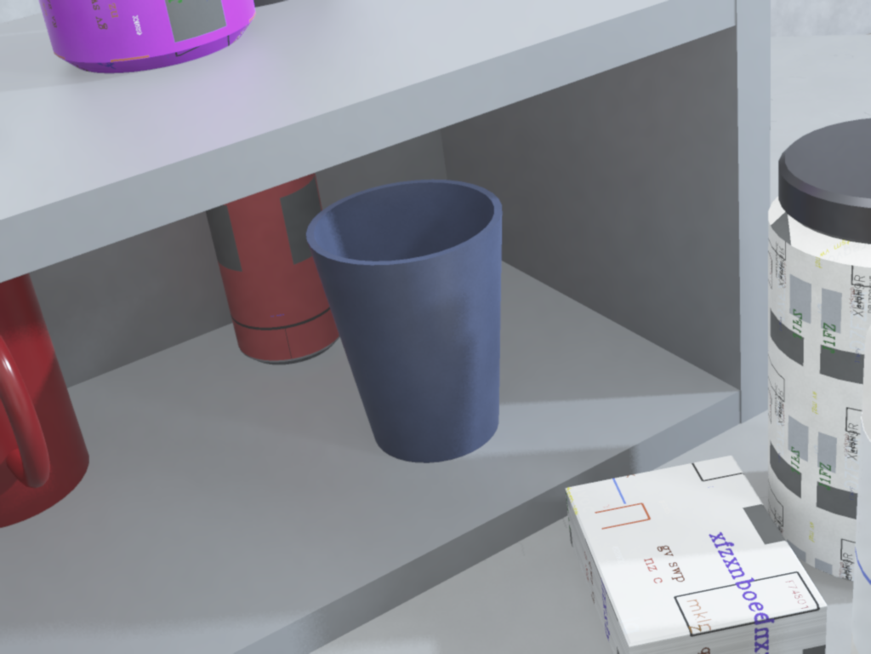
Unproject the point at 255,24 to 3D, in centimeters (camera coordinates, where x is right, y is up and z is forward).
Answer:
(-6.8, 11.5, 46.6)

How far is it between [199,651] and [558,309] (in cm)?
25.6

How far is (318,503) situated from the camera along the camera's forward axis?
19.21 inches

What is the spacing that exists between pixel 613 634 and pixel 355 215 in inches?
7.87

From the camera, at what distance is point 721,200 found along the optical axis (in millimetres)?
483

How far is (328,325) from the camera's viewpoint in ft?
1.920

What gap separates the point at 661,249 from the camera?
0.529 meters

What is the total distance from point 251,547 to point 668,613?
16.4 cm

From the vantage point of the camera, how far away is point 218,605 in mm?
443

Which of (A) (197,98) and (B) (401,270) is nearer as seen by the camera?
(A) (197,98)

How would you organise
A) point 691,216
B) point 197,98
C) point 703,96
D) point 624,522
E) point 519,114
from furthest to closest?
point 519,114
point 691,216
point 703,96
point 624,522
point 197,98

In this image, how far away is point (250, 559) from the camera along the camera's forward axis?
18.24 inches

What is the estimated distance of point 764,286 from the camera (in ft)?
1.645

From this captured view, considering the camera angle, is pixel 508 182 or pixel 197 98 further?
pixel 508 182

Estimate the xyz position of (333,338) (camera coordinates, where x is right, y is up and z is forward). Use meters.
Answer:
(-0.049, -0.006, 0.590)

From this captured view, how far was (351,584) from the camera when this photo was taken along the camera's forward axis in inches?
17.44

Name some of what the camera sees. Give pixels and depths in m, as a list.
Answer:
- box (692, 565): 0.412 m
